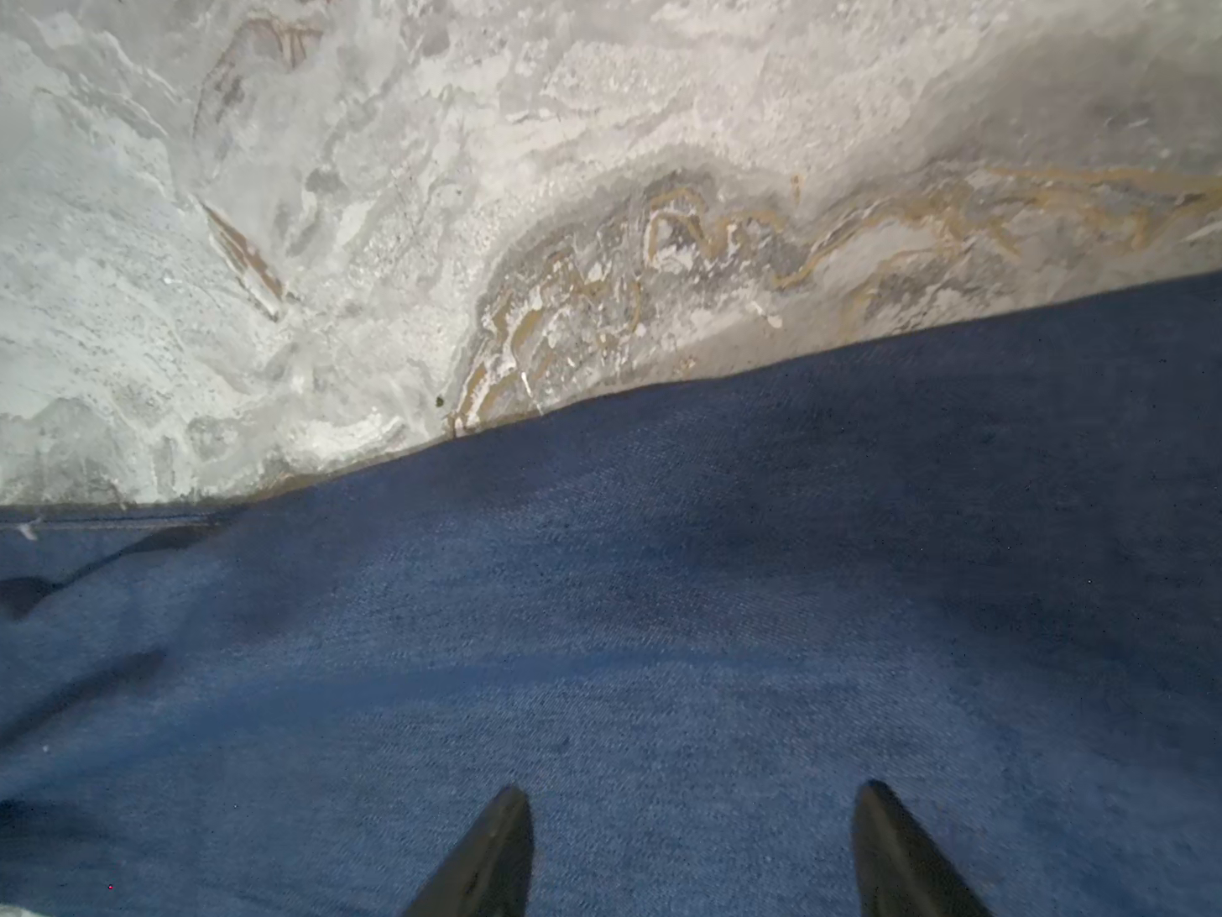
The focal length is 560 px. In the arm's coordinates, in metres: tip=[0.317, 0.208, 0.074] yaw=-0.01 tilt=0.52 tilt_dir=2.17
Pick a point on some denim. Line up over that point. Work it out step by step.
Denim: pixel (841, 561)
Spot straight below the gripper: (765, 689)
Offset right in the picture: about 0.019 m
Offset up in the picture: about 0.033 m
Picture right, in the arm's axes = (cos(yaw), sin(yaw)) = (cos(-0.01), sin(-0.01)) = (1.000, -0.010)
Picture up, in the arm's axes = (-sin(yaw), cos(yaw)) = (0.010, 1.000)
Move = offset right * picture right + offset up * picture up = 0.019 * (1.000, -0.010) + 0.033 * (0.010, 1.000) = (0.019, 0.033) m
New position = tip + move = (0.317, 0.208) + (0.019, 0.033) = (0.336, 0.241) m
Distance to move = sqrt(0.019^2 + 0.033^2) = 0.038 m
Already lined up (within 0.02 m)? 0.038 >= 0.02, so no
